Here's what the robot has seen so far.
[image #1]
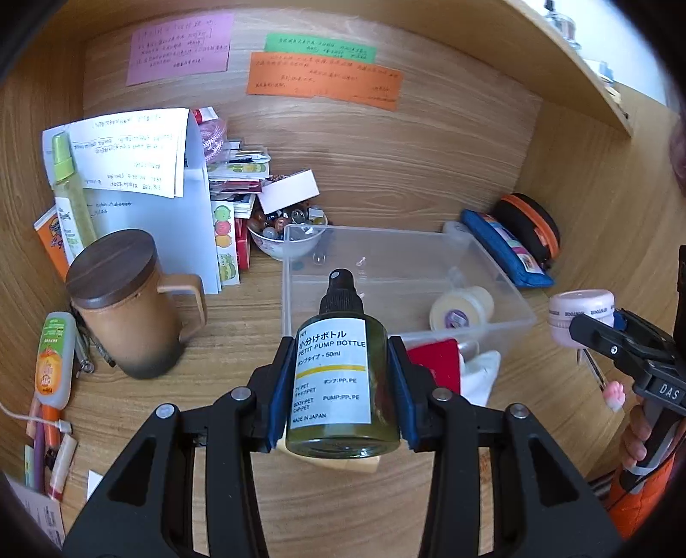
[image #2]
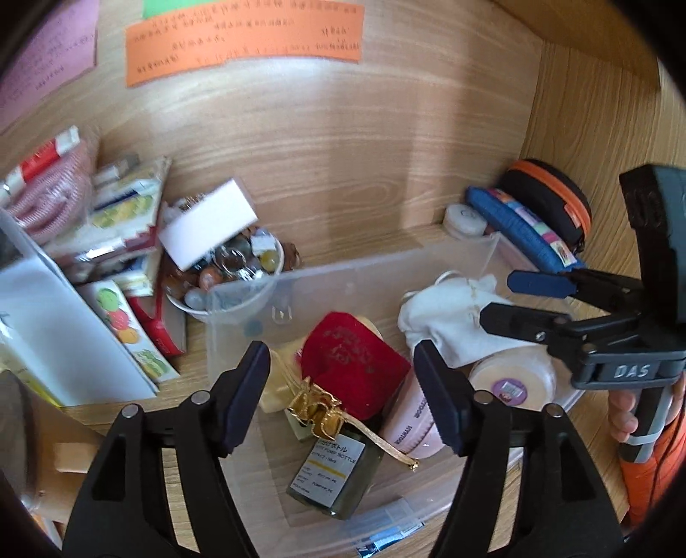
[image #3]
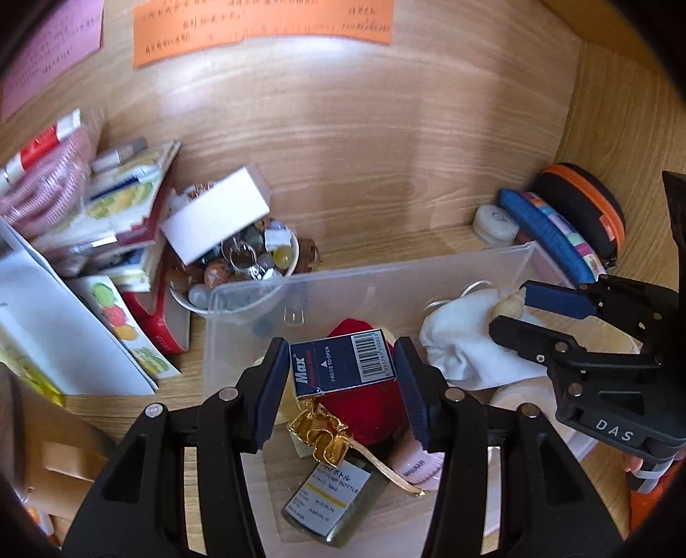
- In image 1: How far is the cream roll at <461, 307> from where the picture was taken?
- About 25.2 cm
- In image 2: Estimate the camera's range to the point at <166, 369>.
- About 16.9 cm
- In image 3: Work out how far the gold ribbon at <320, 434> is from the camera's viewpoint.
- About 11.3 cm
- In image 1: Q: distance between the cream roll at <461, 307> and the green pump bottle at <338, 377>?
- About 21.0 cm
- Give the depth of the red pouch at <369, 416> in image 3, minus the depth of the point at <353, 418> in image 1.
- 5.0 cm
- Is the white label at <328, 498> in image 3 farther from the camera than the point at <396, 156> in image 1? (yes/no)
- No
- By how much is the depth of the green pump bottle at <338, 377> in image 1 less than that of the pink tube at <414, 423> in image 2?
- 3.6 cm
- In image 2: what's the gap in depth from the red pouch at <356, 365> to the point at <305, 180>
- About 9.8 cm
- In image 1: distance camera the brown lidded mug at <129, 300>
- About 13.8 cm
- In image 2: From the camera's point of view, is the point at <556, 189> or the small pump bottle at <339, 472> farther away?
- The point at <556, 189>
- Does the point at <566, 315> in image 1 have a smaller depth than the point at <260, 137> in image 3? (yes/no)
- Yes
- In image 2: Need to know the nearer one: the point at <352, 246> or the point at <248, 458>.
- The point at <248, 458>
